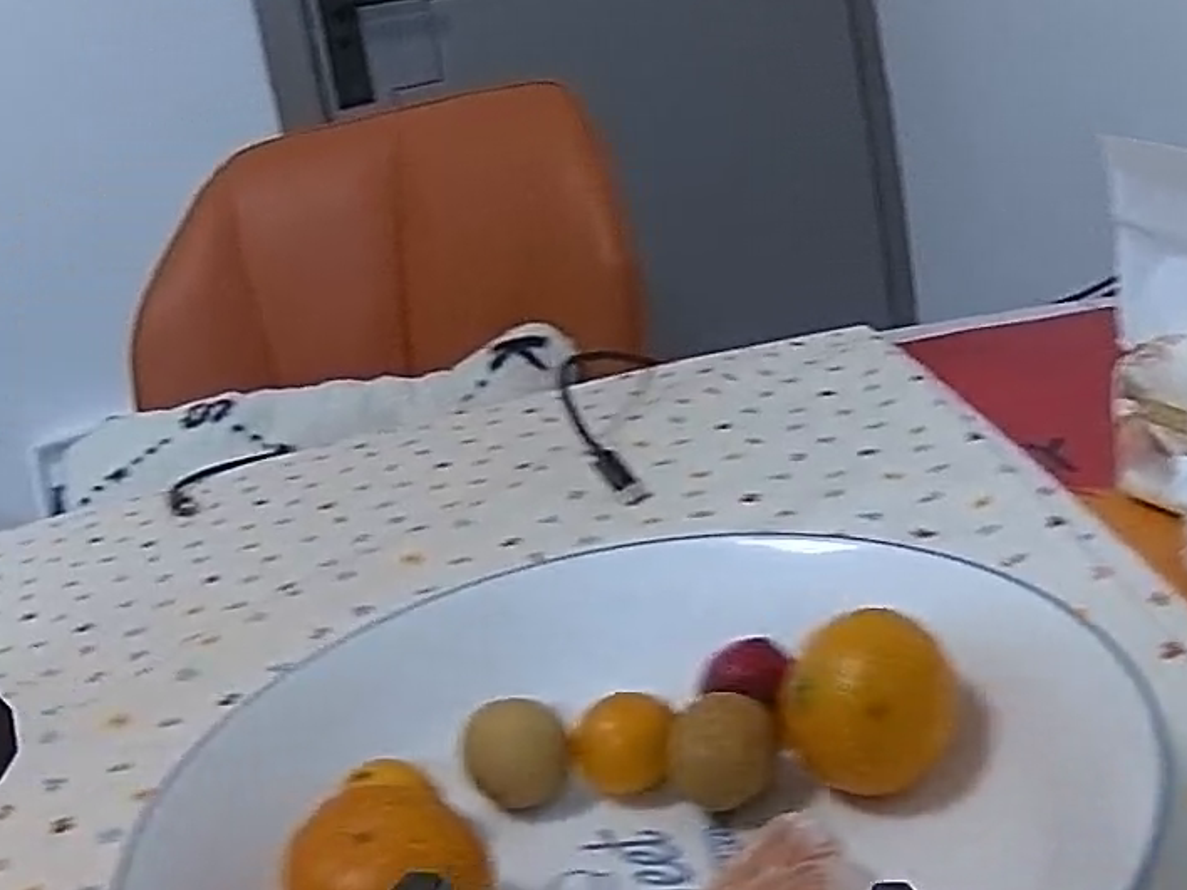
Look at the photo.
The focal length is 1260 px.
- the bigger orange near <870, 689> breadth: 0.037 m
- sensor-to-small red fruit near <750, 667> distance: 0.293 m
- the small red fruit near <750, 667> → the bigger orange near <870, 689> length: 0.043 m
